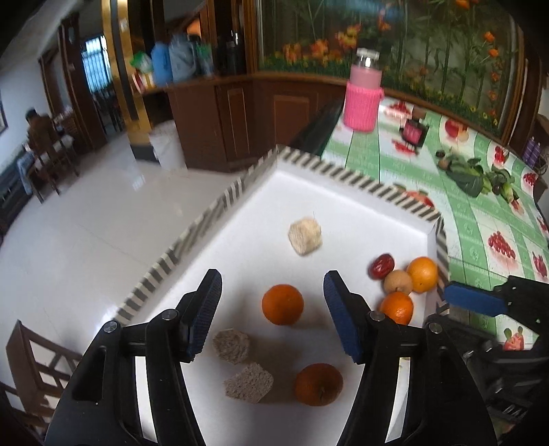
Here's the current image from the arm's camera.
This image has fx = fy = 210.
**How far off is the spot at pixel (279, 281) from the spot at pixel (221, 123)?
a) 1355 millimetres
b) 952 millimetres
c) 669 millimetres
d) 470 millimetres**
a

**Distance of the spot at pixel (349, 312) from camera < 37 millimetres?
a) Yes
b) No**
b

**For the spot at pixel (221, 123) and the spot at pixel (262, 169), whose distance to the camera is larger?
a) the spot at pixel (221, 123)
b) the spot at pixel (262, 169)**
a

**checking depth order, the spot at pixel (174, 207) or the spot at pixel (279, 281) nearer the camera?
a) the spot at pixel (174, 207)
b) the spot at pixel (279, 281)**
b

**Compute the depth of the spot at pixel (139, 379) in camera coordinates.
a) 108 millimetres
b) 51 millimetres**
a

